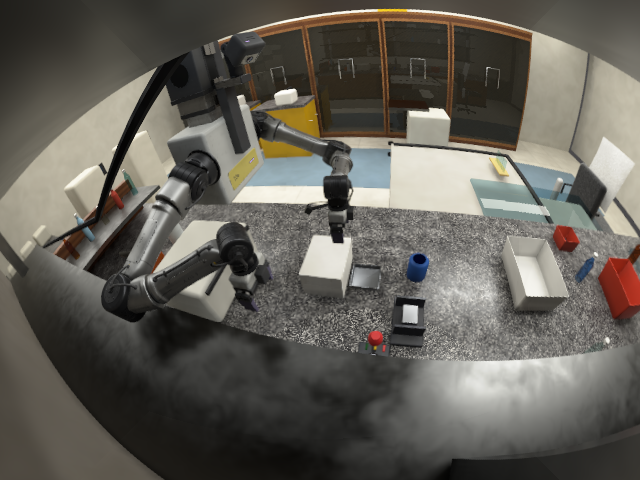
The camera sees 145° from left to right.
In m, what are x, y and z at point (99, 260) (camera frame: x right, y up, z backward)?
(-1.784, -0.166, -1.500)

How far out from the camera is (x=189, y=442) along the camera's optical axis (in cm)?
31.4

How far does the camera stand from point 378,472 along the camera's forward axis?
0.27 m

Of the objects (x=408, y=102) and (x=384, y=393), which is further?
(x=408, y=102)

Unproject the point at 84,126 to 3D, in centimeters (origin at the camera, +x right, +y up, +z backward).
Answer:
(-479.3, 231.0, -318.2)

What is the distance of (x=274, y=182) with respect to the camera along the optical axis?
3.70 meters

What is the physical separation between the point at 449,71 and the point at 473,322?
13.845 feet

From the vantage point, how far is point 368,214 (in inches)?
57.34

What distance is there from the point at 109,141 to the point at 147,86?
6034mm

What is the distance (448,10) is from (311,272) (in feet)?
3.21

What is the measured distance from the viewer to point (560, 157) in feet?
11.59

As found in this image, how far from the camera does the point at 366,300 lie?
1047 millimetres

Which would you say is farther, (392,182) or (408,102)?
(408,102)

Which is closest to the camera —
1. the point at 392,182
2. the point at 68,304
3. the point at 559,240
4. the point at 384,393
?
the point at 384,393

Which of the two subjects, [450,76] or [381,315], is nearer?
[381,315]

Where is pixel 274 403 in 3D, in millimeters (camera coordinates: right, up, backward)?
(-79, -284, -373)

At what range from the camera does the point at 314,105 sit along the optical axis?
407.2 cm

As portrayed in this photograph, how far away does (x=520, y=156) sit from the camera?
3.60 meters

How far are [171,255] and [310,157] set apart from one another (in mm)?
3453

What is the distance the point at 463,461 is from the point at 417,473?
79mm

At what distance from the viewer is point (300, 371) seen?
1.358 ft

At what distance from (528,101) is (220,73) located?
598.2cm

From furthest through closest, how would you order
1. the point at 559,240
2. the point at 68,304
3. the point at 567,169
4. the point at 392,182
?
the point at 567,169, the point at 392,182, the point at 559,240, the point at 68,304
